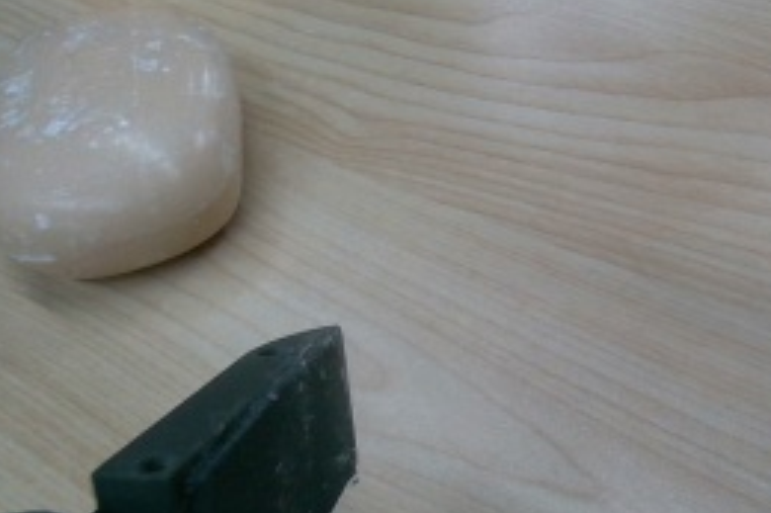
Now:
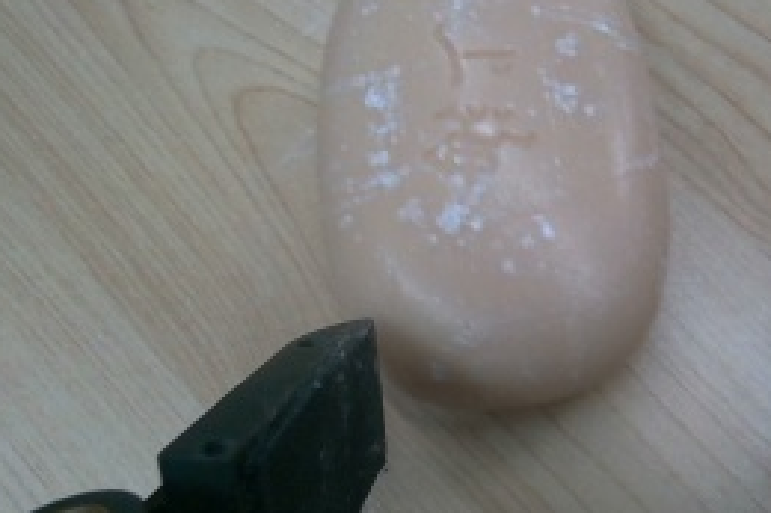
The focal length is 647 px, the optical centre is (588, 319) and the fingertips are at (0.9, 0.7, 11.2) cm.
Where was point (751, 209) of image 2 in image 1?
[331, 145]
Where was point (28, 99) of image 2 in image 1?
out of view
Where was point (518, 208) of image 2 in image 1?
[104, 115]
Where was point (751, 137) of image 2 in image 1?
[332, 111]
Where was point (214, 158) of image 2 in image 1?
out of view
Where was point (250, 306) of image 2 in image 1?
out of view
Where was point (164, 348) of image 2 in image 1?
out of view
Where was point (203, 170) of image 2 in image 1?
out of view
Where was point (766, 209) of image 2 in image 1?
[341, 143]
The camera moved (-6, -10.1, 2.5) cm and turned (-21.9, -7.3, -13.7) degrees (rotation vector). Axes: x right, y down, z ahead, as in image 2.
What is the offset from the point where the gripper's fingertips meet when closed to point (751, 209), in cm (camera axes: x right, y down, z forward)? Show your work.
Match in image 1: (331, 145)
Lens distortion: small
With the camera's turn undone = (331, 145) rotated by (21.9, 7.3, 13.7) degrees = (466, -212)
Disparity in y = -212 - 209 = -421 px
Pixels from centre = -212 - 319 = -531 px
Depth = (focal length * move down - pixels from centre * move ahead) / disparity = (647 * (-10.1) - (-531) * 2.5) / (-421) = (-6534.7 - (-1327.5)) / (-421) = -5207.2 / (-421) = 12.4 cm
Right of the camera = (x - centre x) * depth / focal length = (751 - 588) * 12.4 / 647 = 3.1 cm
Down from the camera = (y - centre y) * depth / focal length = (209 - 319) * 12.4 / 647 = -2.1 cm
Offset = (right, down, depth) - fingertips = (3.1, -2.1, 12.4) - (0.9, 0.7, 11.2) = (2.2, -2.8, 1.2) cm
Between the fingers? no
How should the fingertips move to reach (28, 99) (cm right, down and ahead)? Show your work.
Match in image 1: out of view, so can't triangulate
Estimated depth ~ 13.9 cm
Right of the camera ~ -12.2 cm
Down from the camera ~ -4.8 cm
Offset = (right, down, depth) - fingertips = (-12.2, -4.8, 13.9) - (0.9, 0.7, 11.2) = (-13.1, -5.5, 2.7) cm
Between the fingers? no
